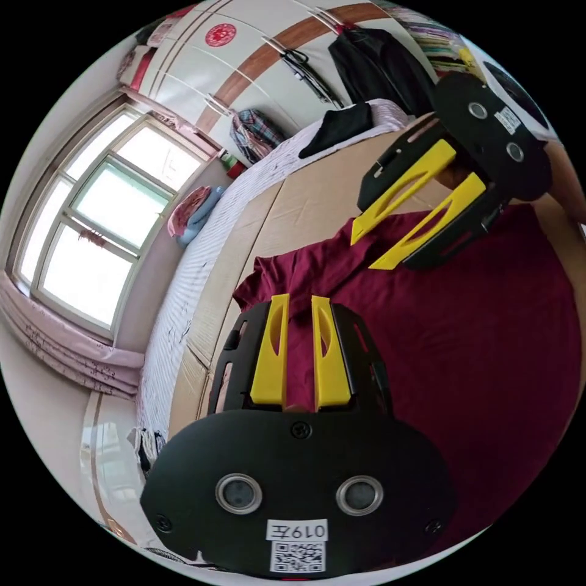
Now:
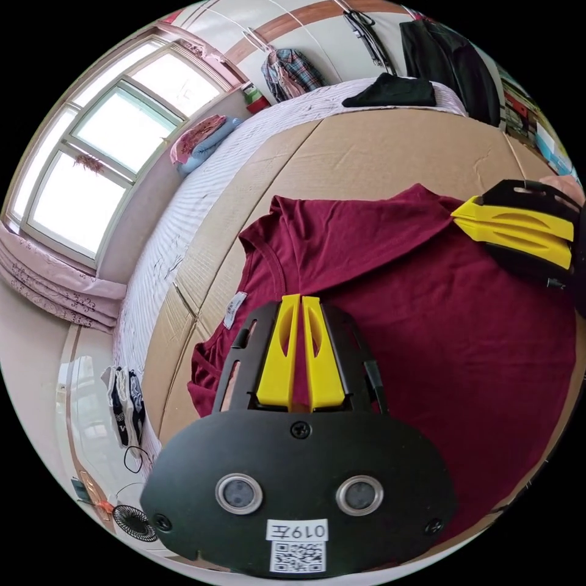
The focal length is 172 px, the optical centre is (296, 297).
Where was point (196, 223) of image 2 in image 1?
[199, 290]
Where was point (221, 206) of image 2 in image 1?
[218, 273]
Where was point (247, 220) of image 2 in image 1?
[238, 281]
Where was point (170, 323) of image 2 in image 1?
[188, 380]
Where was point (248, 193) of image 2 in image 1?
[236, 258]
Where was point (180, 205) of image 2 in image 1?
[184, 275]
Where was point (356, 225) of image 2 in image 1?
[311, 266]
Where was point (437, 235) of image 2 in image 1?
[374, 250]
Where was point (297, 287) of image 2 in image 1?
hidden
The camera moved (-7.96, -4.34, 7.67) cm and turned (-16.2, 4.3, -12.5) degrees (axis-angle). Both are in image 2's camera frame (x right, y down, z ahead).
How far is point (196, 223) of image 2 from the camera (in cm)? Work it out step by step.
Match in image 1: (199, 290)
Lens distortion: too large to triangulate
Estimated depth ≈ 92.4 cm
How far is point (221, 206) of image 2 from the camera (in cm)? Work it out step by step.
Match in image 1: (218, 273)
Lens distortion: too large to triangulate
Estimated depth ≈ 69.2 cm
